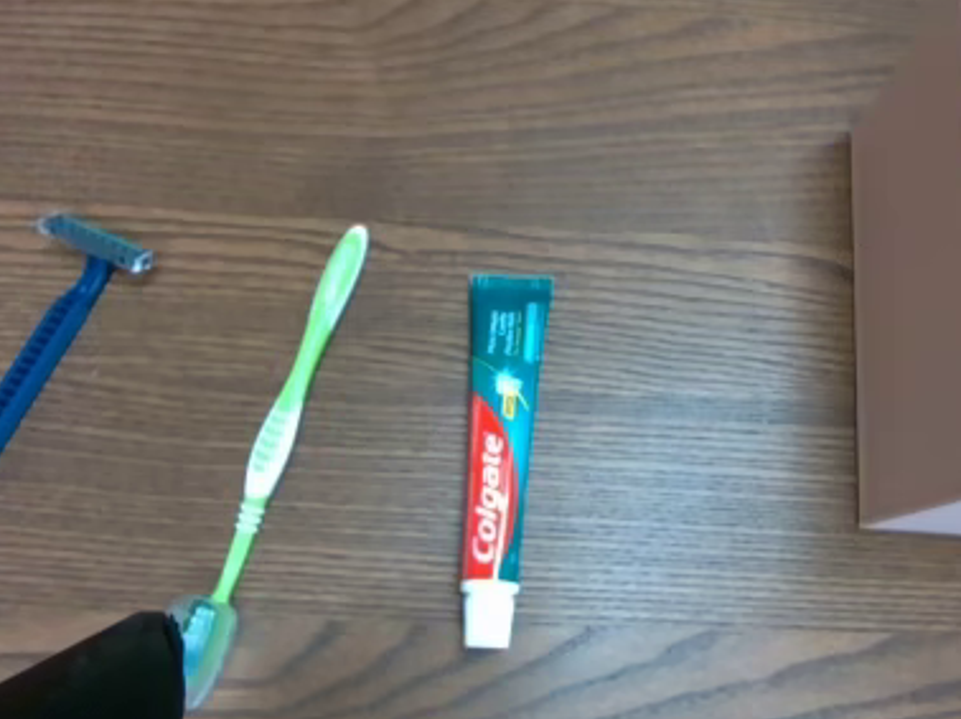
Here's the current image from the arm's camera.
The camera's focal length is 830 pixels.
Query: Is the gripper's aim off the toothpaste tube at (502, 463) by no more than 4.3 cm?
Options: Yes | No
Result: No
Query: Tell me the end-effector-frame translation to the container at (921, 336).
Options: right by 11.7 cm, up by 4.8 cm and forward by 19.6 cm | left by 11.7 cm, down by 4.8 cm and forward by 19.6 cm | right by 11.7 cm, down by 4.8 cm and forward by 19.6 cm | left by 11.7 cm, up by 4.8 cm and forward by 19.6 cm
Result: right by 11.7 cm, down by 4.8 cm and forward by 19.6 cm
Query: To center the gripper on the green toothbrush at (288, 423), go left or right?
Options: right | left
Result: left
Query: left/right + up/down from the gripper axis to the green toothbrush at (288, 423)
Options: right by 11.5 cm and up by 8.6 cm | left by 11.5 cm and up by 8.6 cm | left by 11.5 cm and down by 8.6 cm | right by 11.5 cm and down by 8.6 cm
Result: left by 11.5 cm and down by 8.6 cm
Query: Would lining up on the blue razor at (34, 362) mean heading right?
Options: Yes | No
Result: No
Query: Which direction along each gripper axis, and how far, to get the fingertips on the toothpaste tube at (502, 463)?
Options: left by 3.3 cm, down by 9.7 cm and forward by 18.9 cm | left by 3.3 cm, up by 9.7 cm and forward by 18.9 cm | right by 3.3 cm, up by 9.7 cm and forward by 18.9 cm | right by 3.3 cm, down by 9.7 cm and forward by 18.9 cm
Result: left by 3.3 cm, down by 9.7 cm and forward by 18.9 cm
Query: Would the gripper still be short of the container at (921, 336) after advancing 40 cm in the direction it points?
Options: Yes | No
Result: No
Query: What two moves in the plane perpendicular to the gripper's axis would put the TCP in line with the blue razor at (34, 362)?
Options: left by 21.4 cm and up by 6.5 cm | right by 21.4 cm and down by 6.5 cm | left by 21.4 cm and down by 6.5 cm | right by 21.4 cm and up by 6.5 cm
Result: left by 21.4 cm and down by 6.5 cm
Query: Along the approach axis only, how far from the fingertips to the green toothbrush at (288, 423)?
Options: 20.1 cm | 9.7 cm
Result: 20.1 cm
